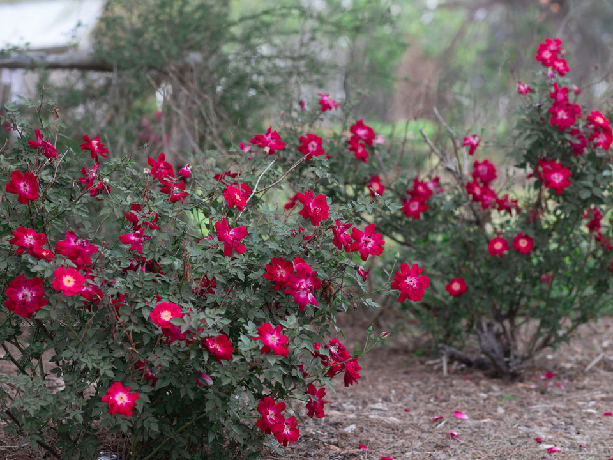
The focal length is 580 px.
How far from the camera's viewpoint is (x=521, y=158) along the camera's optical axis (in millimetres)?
2807

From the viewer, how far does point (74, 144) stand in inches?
180

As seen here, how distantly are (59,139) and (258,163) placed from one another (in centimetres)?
173

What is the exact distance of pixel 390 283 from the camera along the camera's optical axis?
170 centimetres

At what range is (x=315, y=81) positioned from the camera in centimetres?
432

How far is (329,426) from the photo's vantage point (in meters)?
2.39

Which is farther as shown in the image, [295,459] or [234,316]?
[295,459]

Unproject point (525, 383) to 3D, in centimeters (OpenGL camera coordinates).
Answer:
(118, -82, -314)

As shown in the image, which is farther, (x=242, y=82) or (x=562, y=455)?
(x=242, y=82)

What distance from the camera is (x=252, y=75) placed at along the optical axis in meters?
4.15

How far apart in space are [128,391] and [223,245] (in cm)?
46

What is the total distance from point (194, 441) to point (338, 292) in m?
0.59

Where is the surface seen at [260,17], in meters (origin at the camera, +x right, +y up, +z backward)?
(-0.35, 1.60, -4.35)

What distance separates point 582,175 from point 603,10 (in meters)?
10.8

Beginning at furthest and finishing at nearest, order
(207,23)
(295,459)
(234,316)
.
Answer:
1. (207,23)
2. (295,459)
3. (234,316)

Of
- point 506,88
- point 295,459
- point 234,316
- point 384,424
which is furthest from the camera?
point 506,88

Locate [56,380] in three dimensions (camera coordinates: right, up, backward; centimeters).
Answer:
(-116, -70, -264)

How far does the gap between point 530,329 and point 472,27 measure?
7.86 m

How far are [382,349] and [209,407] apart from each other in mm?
2403

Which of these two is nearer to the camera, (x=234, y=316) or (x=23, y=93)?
(x=234, y=316)

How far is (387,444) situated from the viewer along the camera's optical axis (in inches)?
88.0

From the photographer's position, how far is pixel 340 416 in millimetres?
2526

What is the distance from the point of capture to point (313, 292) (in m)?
1.70
